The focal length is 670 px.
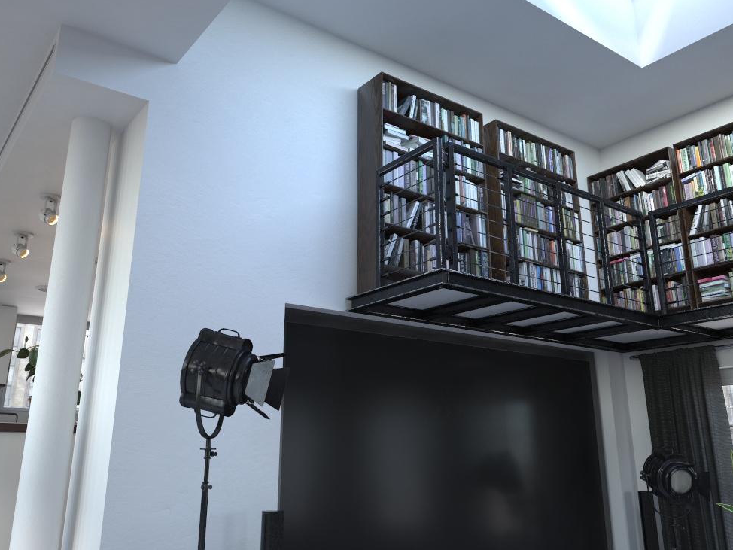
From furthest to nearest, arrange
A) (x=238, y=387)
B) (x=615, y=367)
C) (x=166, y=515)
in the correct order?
(x=615, y=367) > (x=166, y=515) > (x=238, y=387)

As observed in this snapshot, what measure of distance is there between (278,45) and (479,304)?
2264mm

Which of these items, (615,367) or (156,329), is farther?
(615,367)

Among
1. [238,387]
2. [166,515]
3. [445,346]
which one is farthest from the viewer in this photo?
[445,346]

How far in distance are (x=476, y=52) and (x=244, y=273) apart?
8.53ft

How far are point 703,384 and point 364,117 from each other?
11.7ft

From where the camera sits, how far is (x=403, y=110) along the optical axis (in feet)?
15.9

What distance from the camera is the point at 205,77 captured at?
4.20m

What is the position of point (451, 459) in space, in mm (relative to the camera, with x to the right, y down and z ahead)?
(617, 1341, 4916)

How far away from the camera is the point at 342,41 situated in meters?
4.98

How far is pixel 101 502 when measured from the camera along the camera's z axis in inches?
134

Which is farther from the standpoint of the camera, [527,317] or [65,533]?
[527,317]

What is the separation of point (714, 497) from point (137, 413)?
14.6 feet

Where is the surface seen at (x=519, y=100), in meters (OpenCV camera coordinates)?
(1.36, -1.55, 5.87)

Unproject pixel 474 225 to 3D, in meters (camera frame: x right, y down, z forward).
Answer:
(0.82, -0.38, 5.07)

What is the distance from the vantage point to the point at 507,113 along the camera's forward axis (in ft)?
19.8

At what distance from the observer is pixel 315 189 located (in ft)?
14.9

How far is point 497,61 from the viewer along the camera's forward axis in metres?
5.28

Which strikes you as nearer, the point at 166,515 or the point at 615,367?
the point at 166,515

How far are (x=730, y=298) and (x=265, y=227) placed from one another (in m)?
3.72

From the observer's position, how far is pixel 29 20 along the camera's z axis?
3.68 m

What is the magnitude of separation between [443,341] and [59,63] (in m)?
3.19

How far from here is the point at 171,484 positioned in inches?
141
